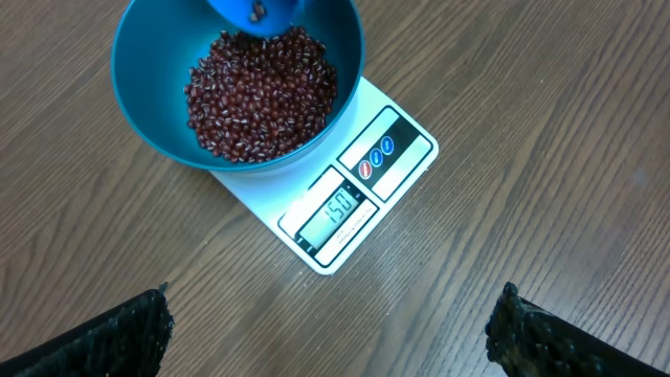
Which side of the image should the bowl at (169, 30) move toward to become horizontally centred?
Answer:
Right.
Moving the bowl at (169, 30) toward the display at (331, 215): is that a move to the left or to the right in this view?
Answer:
Right.
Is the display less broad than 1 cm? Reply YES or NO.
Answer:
NO.
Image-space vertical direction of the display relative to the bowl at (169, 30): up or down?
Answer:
Down.
